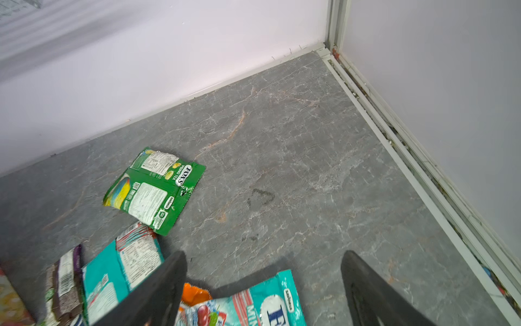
With 12 o'clock as straight ahead, which is closer to the direction of the green packet located at <151, 191> for a viewer at the camera looking where it looks: 3 o'clock or 9 o'clock?
9 o'clock
If I add a logo on one half, which half keeps it off the green packet located at <151, 191>, left or right?
right
